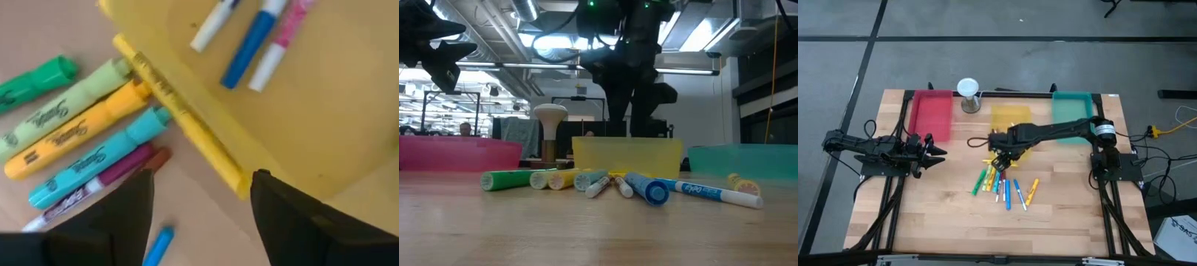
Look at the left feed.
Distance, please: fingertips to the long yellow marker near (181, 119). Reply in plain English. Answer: The long yellow marker near (181, 119) is 0.074 m away.
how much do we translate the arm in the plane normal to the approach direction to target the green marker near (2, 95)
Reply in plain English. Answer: 0.134 m to the left and 0.026 m up in the gripper's own frame.
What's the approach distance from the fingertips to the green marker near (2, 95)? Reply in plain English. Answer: Something like 0.078 m.
